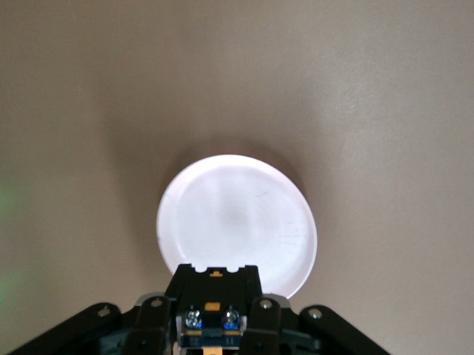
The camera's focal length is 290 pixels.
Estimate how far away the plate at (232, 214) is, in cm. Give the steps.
Physical size: about 18.1 cm
Edges: (160, 204), (316, 237)
Size in pixels = sqrt((316 - 160)^2 + (237 - 204)^2) = 159 px
Depth = focal length * physical size / size in pixels = 290 * 18.1 / 159 = 33.0 cm
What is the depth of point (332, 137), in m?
0.29
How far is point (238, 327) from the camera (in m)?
0.11
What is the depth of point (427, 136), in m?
0.27
